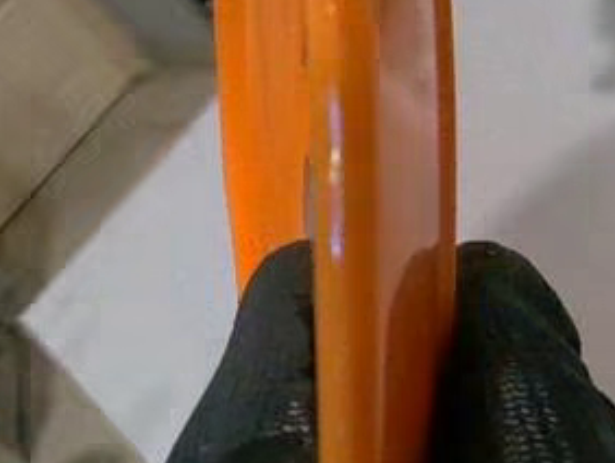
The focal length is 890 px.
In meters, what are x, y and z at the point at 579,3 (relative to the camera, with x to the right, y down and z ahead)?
(0.107, -0.089, 0.344)

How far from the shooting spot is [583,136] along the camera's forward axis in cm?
29.4

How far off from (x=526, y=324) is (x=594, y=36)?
27.8 cm

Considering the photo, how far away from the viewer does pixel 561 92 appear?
0.32 metres

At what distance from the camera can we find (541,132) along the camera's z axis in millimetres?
308

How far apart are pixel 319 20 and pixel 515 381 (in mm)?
30

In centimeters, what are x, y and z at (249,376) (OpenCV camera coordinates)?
(-0.4, 1.1, 6.8)

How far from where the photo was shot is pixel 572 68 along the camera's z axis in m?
0.32

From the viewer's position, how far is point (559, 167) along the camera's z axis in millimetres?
291

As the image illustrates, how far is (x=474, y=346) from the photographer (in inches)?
2.82

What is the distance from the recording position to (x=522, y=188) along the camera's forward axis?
0.970ft

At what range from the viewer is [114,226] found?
484mm

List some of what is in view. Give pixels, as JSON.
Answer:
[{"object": "plate", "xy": [332, 3]}]
